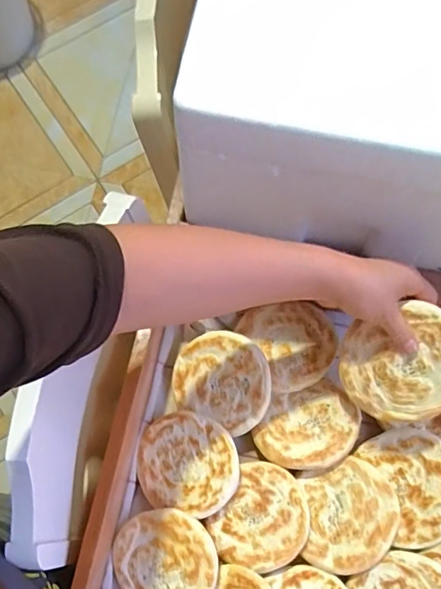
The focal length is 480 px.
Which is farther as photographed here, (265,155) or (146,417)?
(146,417)

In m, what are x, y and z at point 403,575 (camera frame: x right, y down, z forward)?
(0.196, 0.299, 0.460)

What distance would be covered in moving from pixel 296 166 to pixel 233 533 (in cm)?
37.1

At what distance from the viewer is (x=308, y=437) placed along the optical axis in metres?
0.521

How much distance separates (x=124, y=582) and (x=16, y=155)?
160.8 cm

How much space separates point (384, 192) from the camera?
46.0 centimetres

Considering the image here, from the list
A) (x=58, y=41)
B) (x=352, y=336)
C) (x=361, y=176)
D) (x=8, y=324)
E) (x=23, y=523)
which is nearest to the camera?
(x=8, y=324)

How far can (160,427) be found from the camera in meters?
0.528

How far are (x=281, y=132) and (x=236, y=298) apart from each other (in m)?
0.131

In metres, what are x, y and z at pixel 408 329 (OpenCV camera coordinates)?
(0.182, 0.039, 0.475)

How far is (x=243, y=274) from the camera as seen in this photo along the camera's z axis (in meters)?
0.411

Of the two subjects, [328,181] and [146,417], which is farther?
[146,417]

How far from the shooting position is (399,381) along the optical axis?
1.595 ft

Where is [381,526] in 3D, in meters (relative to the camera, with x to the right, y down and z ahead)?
(0.173, 0.248, 0.472)

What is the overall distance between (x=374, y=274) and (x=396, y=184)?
75 millimetres

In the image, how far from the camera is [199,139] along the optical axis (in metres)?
0.449

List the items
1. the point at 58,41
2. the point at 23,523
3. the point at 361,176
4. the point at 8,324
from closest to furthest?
the point at 8,324 < the point at 23,523 < the point at 361,176 < the point at 58,41

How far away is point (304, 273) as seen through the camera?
0.425 metres

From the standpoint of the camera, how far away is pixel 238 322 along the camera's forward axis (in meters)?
0.599

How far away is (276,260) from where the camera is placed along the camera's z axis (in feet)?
1.382

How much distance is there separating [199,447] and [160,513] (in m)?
0.084

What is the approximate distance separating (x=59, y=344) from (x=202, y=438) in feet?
0.855

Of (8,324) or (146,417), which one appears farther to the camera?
(146,417)
